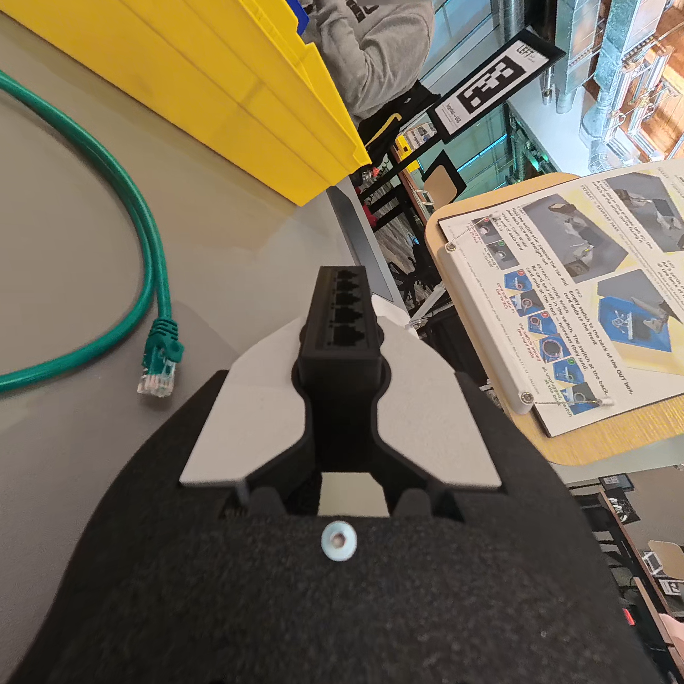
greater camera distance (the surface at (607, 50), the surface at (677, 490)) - the surface at (677, 490)
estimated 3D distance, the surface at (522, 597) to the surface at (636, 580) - 3337 mm
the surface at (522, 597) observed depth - 43 mm
